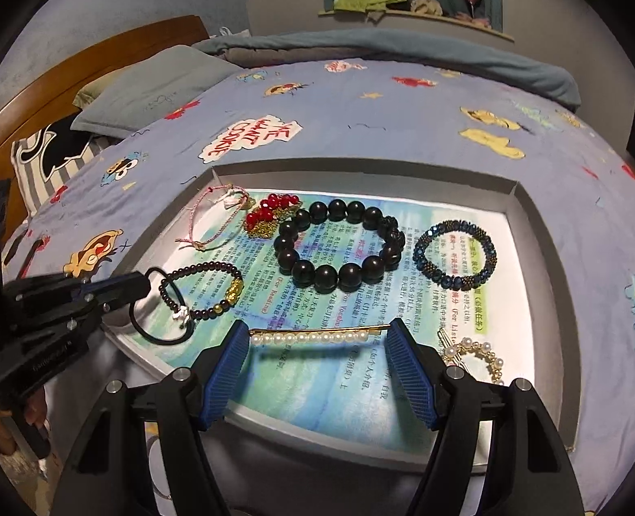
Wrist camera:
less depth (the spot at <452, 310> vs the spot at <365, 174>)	spot at <452, 310>
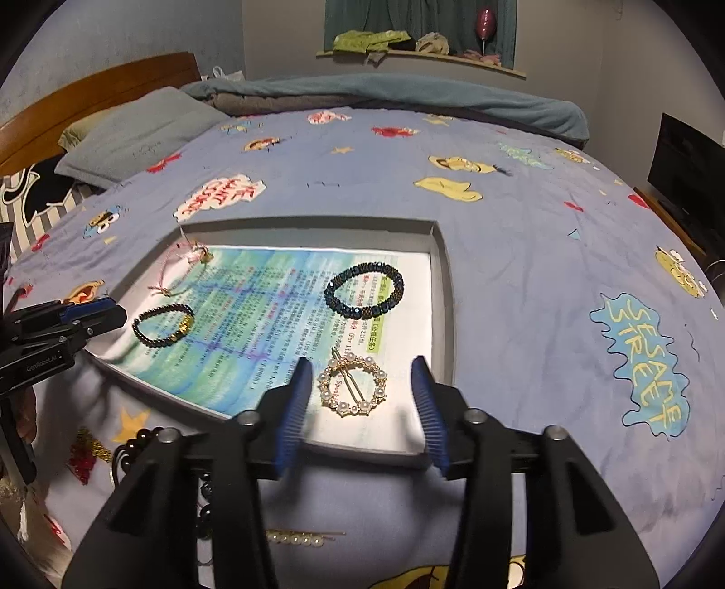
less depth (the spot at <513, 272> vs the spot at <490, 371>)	spot at <490, 371>
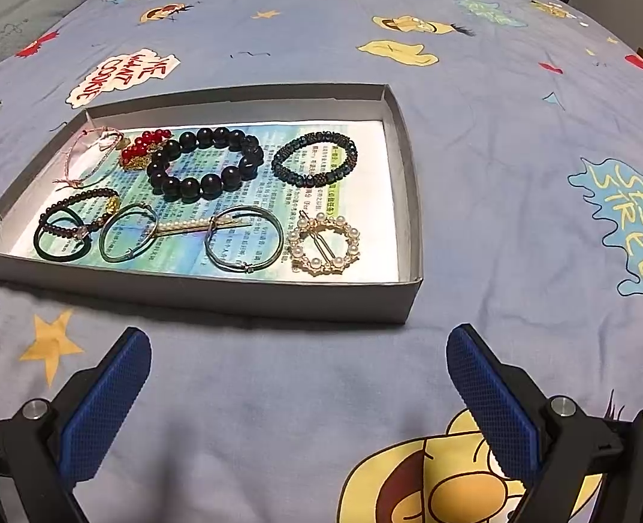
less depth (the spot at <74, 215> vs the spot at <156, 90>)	spot at <74, 215>
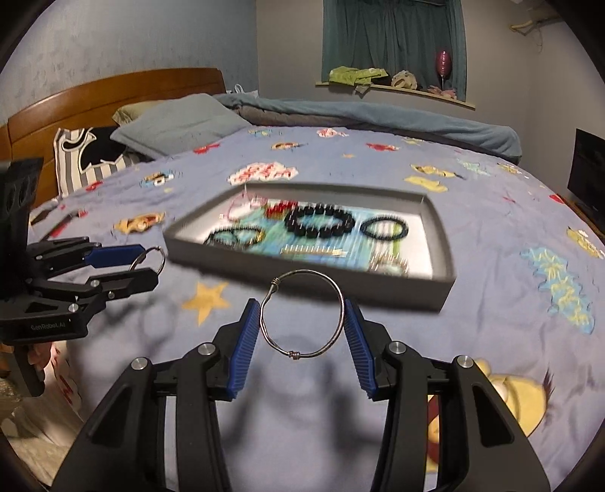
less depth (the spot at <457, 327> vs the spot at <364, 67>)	spot at <457, 327>
